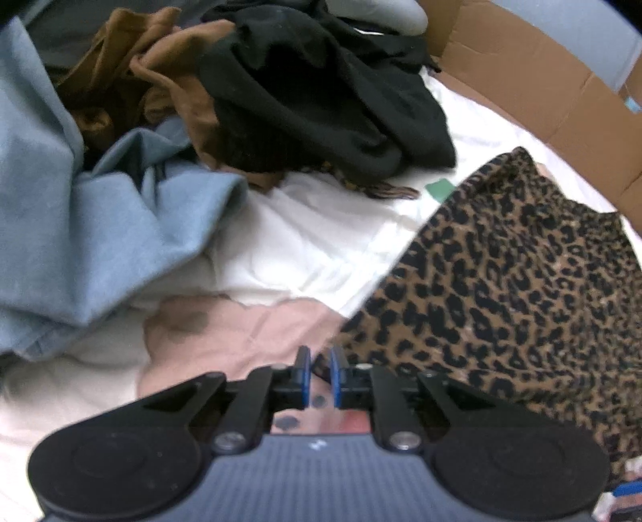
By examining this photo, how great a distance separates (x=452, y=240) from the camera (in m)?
0.244

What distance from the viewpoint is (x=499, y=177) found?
29.8 cm

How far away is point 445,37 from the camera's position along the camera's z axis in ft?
1.505

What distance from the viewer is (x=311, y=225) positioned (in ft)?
0.796

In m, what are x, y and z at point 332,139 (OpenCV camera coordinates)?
(0.008, -0.096, 0.198)

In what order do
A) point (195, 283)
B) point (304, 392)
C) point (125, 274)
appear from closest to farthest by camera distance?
point (304, 392) → point (125, 274) → point (195, 283)

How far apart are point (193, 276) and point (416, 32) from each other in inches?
21.66

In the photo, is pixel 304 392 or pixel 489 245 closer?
pixel 304 392

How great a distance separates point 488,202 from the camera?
28.7 cm

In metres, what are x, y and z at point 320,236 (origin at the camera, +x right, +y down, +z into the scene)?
(0.000, -0.031, 0.240)

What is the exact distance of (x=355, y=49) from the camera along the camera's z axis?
0.943 feet

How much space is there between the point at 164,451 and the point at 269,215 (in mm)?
199

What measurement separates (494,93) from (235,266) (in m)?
0.654

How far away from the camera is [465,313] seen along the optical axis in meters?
0.227

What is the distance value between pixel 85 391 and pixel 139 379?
56mm

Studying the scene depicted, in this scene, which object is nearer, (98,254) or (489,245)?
(98,254)

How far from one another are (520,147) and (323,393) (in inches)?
15.59

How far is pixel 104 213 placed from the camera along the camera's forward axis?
6.48 inches

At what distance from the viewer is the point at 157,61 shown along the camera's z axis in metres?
0.169

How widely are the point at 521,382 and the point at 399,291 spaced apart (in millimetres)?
135

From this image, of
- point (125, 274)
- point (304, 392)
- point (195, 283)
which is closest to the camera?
point (304, 392)

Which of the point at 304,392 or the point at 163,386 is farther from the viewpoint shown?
the point at 163,386

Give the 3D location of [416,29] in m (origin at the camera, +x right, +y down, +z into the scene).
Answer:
(0.174, -0.444, 0.382)
